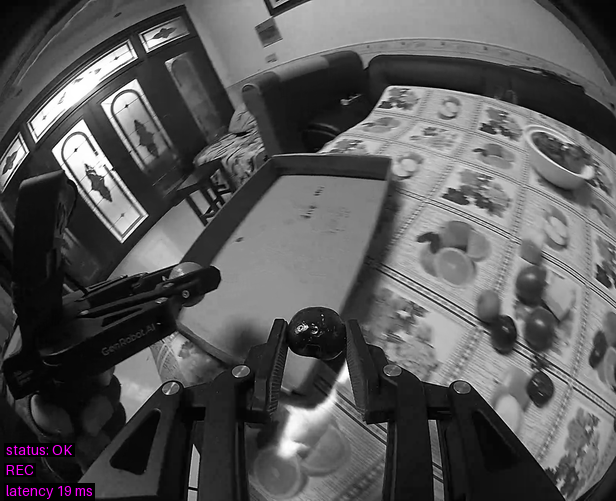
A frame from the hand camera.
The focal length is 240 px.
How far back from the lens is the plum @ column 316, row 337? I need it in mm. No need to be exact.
About 107 millimeters

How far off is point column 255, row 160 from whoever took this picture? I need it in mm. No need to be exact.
About 1529 millimeters

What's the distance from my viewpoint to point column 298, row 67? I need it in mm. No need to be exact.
About 1052 millimeters

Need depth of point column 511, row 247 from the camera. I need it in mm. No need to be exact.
About 194 millimeters

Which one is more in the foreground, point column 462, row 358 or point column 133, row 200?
Point column 462, row 358

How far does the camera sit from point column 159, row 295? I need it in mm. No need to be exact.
About 117 millimeters

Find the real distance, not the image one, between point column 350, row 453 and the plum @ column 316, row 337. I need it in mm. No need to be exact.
About 112 millimeters

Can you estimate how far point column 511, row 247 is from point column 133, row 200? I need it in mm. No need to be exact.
About 3230 millimeters

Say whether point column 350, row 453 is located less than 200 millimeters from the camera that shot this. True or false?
True

